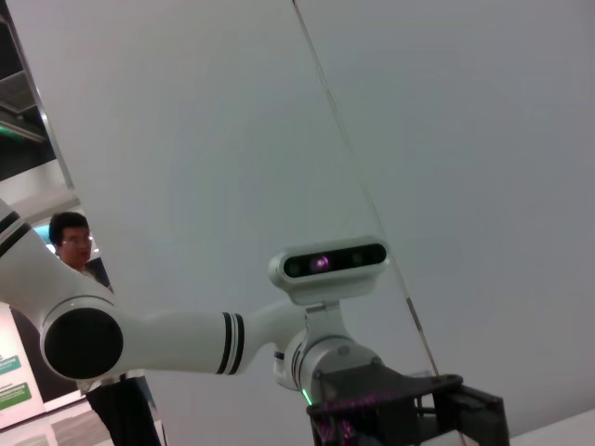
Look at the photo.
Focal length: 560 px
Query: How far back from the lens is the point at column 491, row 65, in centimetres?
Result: about 78.4 centimetres
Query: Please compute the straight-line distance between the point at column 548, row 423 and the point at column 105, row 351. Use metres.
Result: about 0.608 metres
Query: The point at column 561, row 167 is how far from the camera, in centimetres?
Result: about 77.2 centimetres
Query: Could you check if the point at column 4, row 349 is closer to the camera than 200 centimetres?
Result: no
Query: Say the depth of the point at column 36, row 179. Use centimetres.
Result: about 416.2 centimetres
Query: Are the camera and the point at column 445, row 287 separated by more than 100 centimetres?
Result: no
